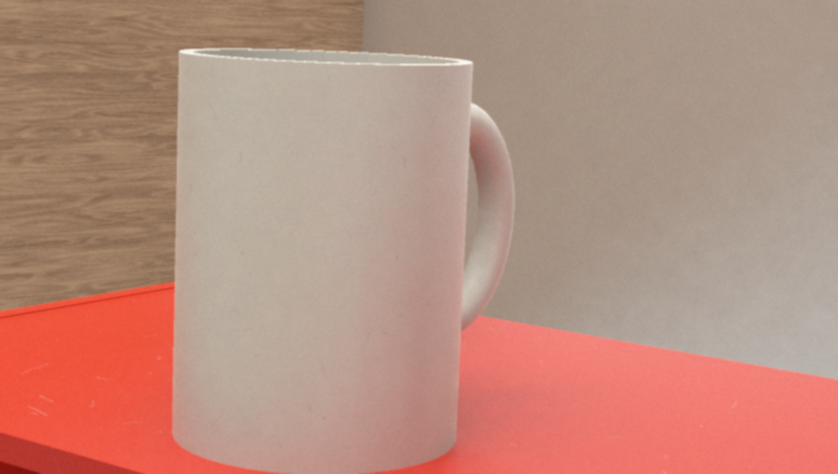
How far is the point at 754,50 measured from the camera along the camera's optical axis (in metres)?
3.280

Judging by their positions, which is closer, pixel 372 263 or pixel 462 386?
pixel 372 263

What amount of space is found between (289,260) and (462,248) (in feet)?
0.159

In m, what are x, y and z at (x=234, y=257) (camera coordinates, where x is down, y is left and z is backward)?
(0.005, 0.041, -0.358)

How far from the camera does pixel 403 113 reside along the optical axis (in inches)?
13.94

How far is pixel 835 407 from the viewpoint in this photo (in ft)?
1.449

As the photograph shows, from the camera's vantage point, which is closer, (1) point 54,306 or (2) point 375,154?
(2) point 375,154

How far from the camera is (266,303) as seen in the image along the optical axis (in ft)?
1.169

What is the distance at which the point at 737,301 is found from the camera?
3356mm

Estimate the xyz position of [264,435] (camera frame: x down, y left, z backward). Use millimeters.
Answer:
(45, 35, -361)

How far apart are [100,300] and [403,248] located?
0.216 metres

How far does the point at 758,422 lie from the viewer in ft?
1.386

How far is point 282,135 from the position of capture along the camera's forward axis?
0.350 meters

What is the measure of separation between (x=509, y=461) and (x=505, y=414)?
0.142 ft

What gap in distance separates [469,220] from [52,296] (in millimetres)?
1011

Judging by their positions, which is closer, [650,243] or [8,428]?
[8,428]

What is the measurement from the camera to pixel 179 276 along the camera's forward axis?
0.376m
